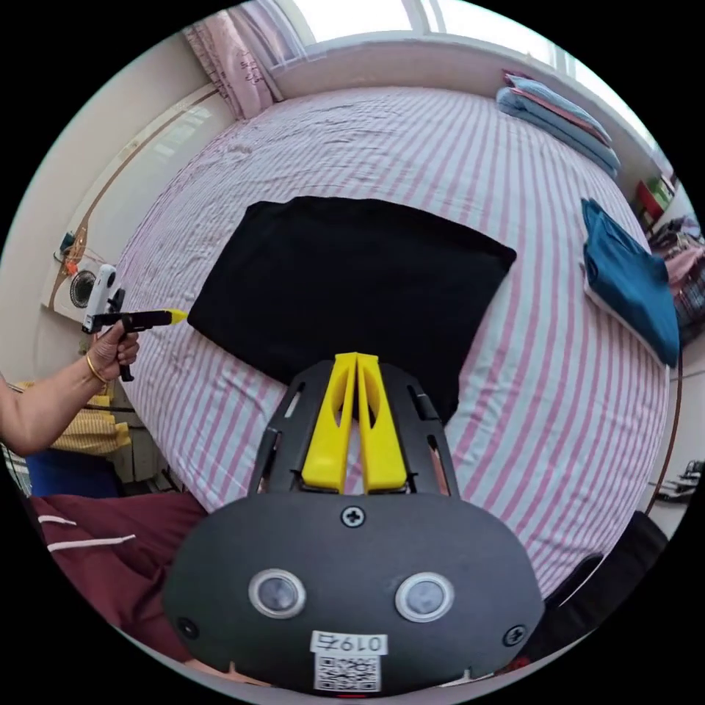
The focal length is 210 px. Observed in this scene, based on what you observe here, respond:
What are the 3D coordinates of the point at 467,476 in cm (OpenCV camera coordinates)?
(18.3, 19.6, 27.6)

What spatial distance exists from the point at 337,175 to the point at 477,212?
41.4cm

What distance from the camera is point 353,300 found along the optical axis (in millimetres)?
378

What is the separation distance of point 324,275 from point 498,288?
13.55 inches

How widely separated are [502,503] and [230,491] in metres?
0.557

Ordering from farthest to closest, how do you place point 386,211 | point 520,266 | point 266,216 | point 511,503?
1. point 266,216
2. point 386,211
3. point 520,266
4. point 511,503

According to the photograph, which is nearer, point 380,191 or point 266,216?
point 380,191

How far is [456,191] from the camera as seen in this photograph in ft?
1.249

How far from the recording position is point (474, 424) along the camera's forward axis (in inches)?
11.58

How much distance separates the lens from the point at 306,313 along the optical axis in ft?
1.297

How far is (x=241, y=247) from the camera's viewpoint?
1.545 feet

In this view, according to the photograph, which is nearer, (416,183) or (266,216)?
(416,183)

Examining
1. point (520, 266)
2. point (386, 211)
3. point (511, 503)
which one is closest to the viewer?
point (511, 503)

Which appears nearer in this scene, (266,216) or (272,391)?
(272,391)

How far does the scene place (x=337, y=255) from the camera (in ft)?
1.334

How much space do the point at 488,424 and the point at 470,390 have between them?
6.7 centimetres

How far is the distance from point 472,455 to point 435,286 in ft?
0.973

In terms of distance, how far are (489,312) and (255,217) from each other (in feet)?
2.158

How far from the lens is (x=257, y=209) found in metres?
0.499

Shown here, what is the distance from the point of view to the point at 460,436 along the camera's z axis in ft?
0.971

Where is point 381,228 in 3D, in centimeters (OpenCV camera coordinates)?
(5.5, -27.8, 39.4)

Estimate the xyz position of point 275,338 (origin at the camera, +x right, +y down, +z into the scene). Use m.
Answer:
(-0.164, -0.039, 0.398)

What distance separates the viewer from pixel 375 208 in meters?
0.408
